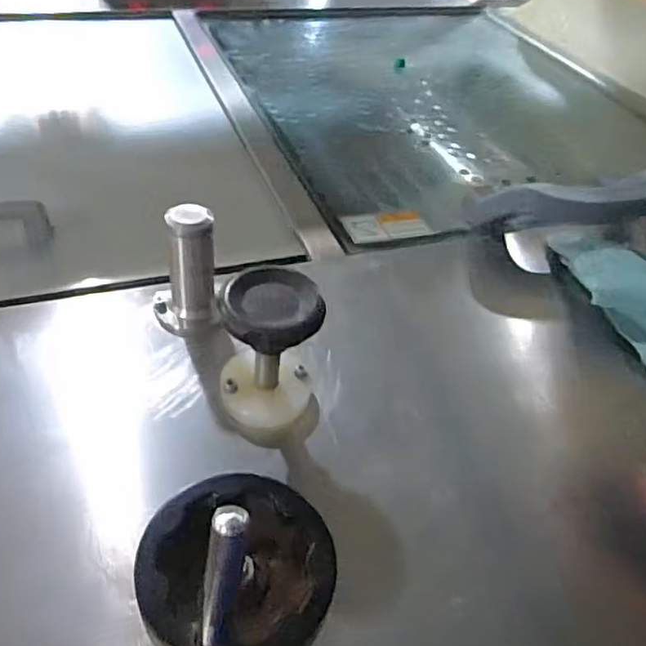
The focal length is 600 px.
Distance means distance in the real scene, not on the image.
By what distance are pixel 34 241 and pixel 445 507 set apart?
0.475 metres

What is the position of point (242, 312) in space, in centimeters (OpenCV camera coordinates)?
(-5.6, -0.8, 41.3)

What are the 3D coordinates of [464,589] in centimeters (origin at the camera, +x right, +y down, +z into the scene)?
(9.5, 17.9, 40.6)

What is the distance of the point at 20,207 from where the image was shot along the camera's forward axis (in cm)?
58.7

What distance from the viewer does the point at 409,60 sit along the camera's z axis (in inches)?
44.45

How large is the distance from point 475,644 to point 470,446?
148 millimetres

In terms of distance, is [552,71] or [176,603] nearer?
[176,603]

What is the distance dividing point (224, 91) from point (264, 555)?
79.0cm

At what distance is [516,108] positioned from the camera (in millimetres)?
1060

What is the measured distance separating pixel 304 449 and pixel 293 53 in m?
0.852

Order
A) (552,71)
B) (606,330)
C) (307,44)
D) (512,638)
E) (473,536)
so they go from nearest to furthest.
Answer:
(512,638) → (473,536) → (606,330) → (307,44) → (552,71)

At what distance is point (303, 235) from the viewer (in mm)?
668

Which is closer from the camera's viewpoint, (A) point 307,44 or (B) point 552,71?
(A) point 307,44

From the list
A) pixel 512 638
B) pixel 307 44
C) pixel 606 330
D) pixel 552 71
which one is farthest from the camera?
pixel 552 71

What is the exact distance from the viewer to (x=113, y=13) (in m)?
1.213

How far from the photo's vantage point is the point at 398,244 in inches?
26.26

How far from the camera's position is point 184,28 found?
3.613ft

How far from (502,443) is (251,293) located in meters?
0.239

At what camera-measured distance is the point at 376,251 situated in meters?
0.651

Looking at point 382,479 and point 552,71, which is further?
point 552,71

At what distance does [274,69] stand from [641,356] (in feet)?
2.484

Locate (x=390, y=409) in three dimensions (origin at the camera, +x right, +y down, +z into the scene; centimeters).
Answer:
(5.6, 7.2, 50.3)

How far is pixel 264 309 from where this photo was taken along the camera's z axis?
0.416 m
